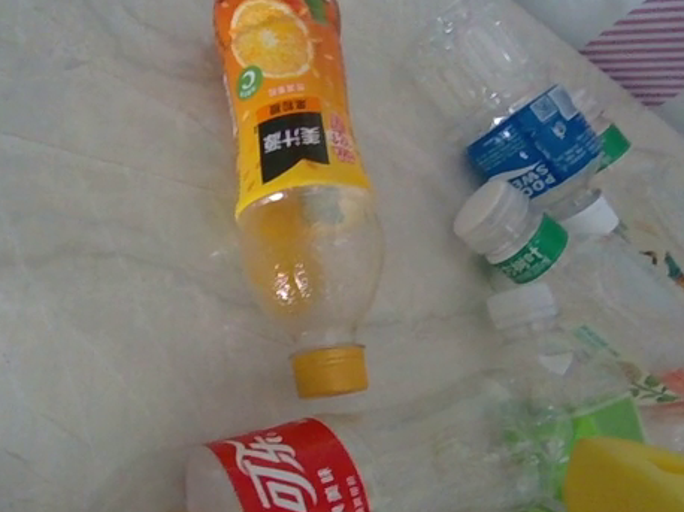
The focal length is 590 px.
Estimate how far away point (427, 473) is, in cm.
23.0
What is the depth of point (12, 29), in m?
0.28
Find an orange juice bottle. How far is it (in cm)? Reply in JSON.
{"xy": [312, 247], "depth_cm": 24.0}
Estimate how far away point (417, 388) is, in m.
0.30
